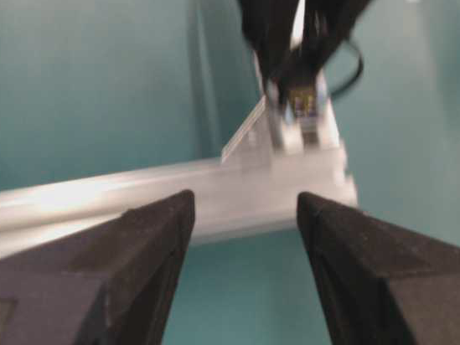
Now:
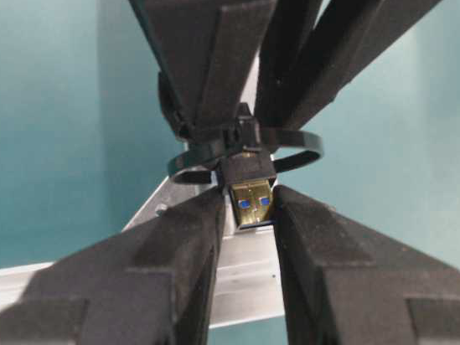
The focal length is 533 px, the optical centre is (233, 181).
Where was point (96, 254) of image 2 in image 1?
on the gripper
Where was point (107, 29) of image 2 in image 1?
[203, 33]
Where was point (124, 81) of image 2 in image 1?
[216, 66]
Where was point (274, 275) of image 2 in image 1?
[335, 175]
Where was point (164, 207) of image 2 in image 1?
[254, 134]
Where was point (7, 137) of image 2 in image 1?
[138, 105]
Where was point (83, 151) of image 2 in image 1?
[191, 112]
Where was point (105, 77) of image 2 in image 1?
[203, 63]
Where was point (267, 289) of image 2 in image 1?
[331, 184]
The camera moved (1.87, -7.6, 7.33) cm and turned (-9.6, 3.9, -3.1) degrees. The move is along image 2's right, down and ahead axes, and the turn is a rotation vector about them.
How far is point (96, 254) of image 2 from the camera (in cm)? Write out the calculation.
In image 1: it moves with the camera, so can't triangulate
Depth by eye: about 9.5 cm
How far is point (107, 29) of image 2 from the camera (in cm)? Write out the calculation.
In image 1: (203, 33)
Lens distortion: small
With the camera's turn undone = (203, 33) rotated by (9.6, -3.9, 3.1) degrees = (174, -73)
Disparity in y = -73 - 29 = -102 px
Pixels from centre = -73 - 181 = -254 px
Depth = (focal length * move down - pixels from centre * move ahead) / disparity = (533 * (-7.6) - (-254) * 7.33) / (-102) = (-4050.8 - (-1861.82)) / (-102) = -2188.98 / (-102) = 21.5 cm
